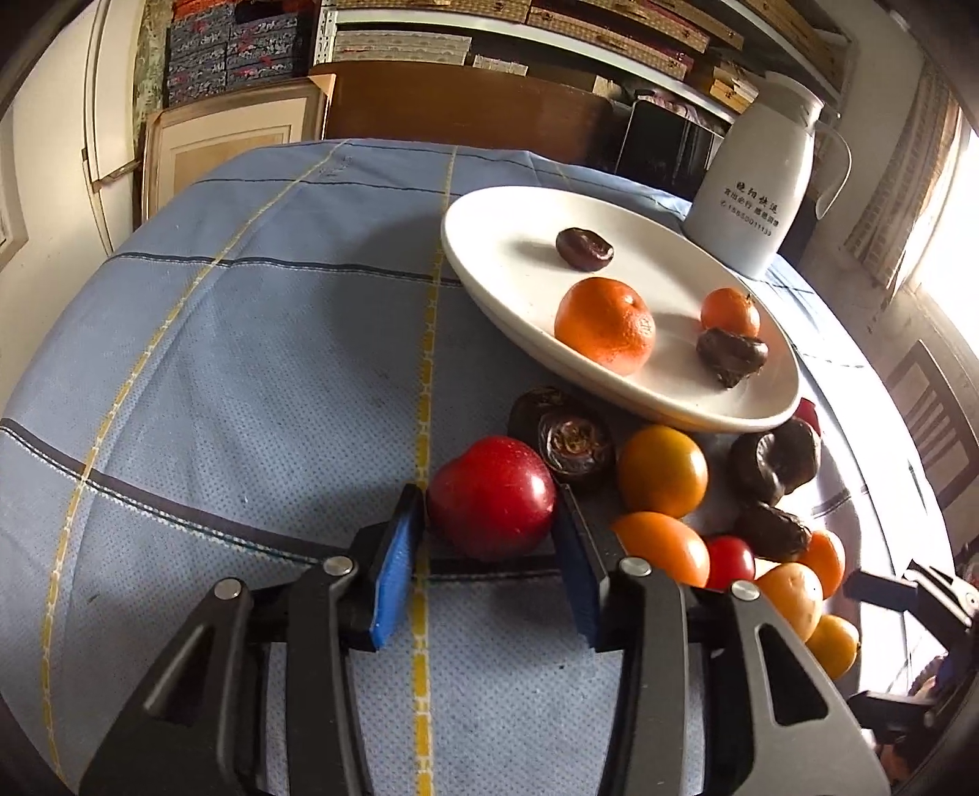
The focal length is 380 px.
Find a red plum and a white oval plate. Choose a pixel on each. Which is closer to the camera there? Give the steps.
Red plum: pixel (491, 495), depth ≈ 9.8 cm
White oval plate: pixel (490, 245), depth ≈ 23.3 cm
Depths: 9.8 < 23.3
Closer: red plum
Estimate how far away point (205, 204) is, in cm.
24.4
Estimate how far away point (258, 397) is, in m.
0.141
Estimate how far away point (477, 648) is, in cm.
10.0
